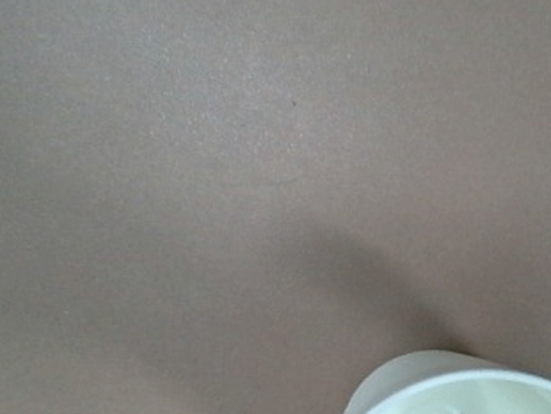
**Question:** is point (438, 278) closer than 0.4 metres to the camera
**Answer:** Yes.

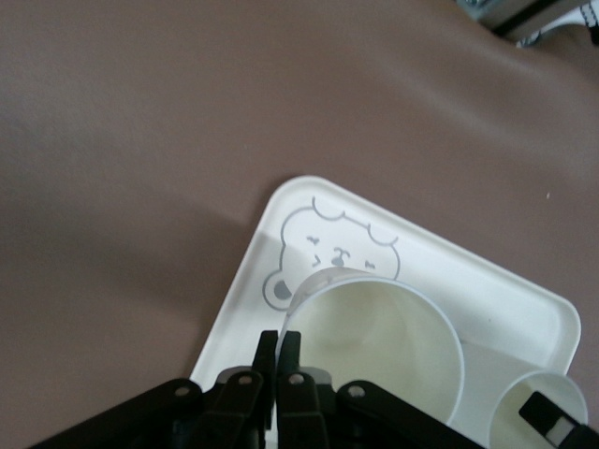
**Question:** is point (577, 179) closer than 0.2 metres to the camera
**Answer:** No.

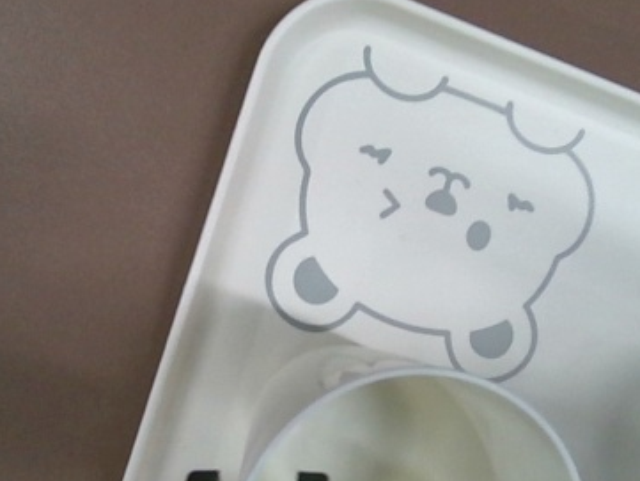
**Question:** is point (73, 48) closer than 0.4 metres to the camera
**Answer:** Yes.

